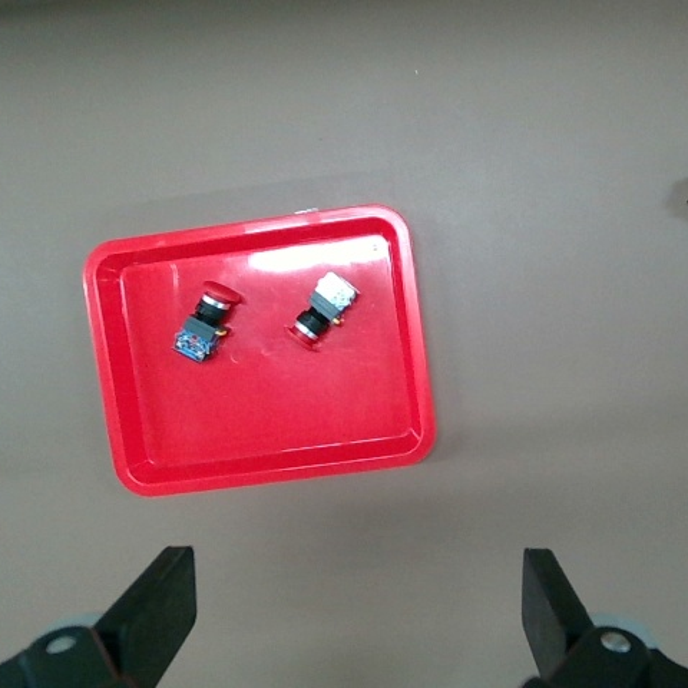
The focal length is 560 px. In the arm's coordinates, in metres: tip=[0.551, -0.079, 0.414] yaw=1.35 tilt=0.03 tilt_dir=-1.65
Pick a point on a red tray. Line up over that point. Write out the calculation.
Red tray: at (293, 416)
Spot straight below the gripper: (396, 373)
Gap right in the image ≈ -0.110 m
Gap up in the image ≈ -0.044 m
Image right, in the arm's axes = (cos(yaw), sin(yaw)) = (cos(1.35), sin(1.35)) = (0.219, 0.976)
Image up, in the arm's axes = (-sin(yaw), cos(yaw)) = (-0.976, 0.219)
Move = gap right × image right + gap up × image up = -0.110 × (0.219, 0.976) + (-0.044) × (-0.976, 0.219) = (0.019, -0.117) m
Target = tip + move = (0.551, -0.079) + (0.019, -0.117) = (0.570, -0.196) m
Distance to move = √(0.019² + (-0.117)²) = 0.119 m
Lined up before moving (within 0.02 m)? 0.119 ≥ 0.02, so no
